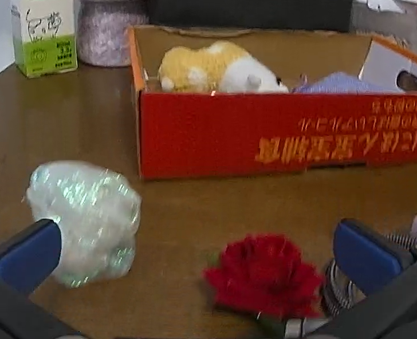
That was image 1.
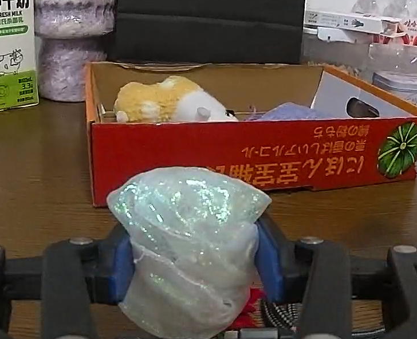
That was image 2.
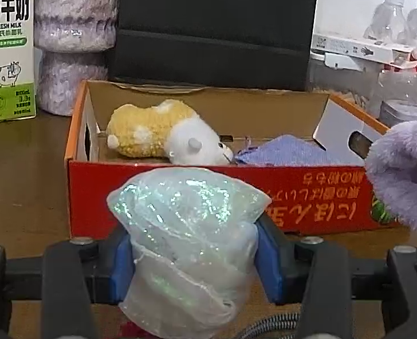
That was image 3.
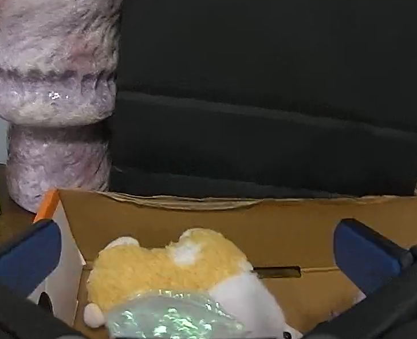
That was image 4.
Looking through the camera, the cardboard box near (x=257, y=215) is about 12.2in away.
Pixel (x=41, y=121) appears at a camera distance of 12.5in.
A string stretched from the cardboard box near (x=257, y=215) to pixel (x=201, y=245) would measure 2.4in.
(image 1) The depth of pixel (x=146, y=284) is 8.9in.
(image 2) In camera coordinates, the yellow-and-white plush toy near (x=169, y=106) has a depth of 18.0in.
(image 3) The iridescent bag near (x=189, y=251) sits 5.0in from the camera.
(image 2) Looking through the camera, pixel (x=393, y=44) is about 24.6in away.
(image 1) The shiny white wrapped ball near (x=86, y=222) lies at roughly 8.0in from the camera.
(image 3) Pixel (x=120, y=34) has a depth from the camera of 20.5in.
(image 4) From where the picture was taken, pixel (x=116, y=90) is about 12.7in away.
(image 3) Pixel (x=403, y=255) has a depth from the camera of 3.8in.
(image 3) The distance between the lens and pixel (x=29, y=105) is 21.0in.
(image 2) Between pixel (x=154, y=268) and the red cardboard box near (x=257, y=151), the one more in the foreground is pixel (x=154, y=268).
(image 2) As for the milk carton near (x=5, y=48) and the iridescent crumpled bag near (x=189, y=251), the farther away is the milk carton.
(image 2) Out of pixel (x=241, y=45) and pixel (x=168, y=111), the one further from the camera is pixel (x=241, y=45).
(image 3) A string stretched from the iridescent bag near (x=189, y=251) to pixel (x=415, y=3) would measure 26.1in.
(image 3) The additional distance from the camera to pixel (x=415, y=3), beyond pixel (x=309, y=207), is 10.3in.
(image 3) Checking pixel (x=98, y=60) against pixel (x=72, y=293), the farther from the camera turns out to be pixel (x=98, y=60).
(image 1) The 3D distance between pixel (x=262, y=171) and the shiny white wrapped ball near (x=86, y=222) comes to 6.4in.
